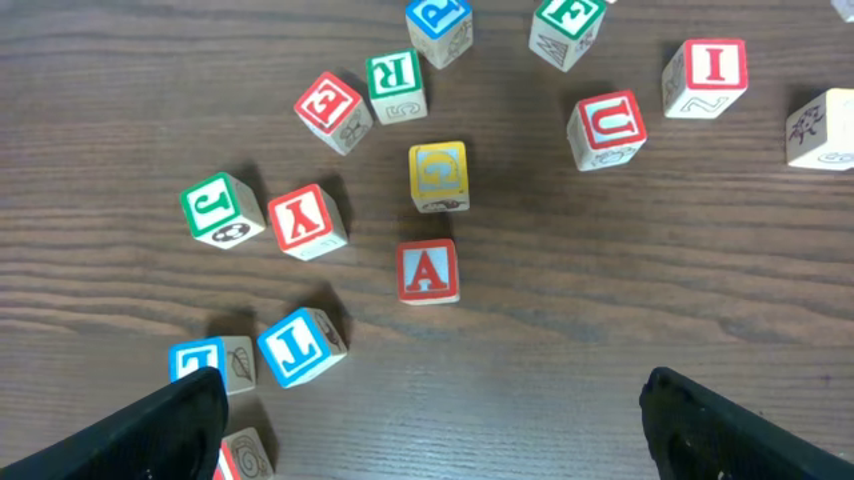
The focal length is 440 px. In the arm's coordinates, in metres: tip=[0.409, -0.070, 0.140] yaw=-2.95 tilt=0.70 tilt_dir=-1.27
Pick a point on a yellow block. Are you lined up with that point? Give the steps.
Yellow block: pixel (438, 174)
Spot straight below the gripper: (451, 365)
Error right in the image ~ -0.005 m
Error up in the image ~ 0.099 m
Image right, in the arm's axes = (cos(yaw), sin(yaw)) = (cos(-2.95), sin(-2.95)) = (-0.982, -0.190)
Image up, in the arm's axes = (-sin(yaw), cos(yaw)) = (0.190, -0.982)
Move = error right * image right + error up * image up = -0.005 * (-0.982, -0.190) + 0.099 * (0.190, -0.982) = (0.024, -0.096) m
Target = tip + move = (0.409, -0.070) + (0.024, -0.096) = (0.433, -0.166) m
Distance to move = sqrt(0.024**2 + (-0.096)**2) = 0.099 m
Lined up (within 0.02 m)? 0.099 >= 0.02, so no
